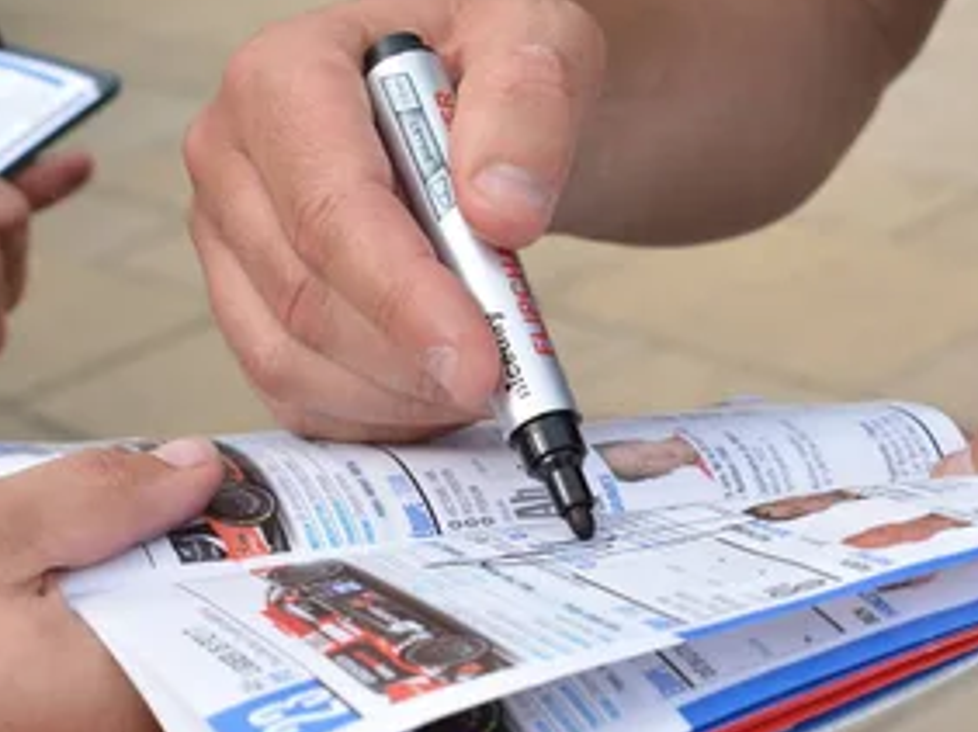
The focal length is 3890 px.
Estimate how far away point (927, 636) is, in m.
0.858
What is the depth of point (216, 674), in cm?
85.0
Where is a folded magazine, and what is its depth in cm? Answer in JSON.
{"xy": [591, 660], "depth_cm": 81.4}
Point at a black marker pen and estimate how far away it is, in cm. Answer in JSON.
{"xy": [480, 272], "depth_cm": 98.6}
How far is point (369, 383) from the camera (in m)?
1.009
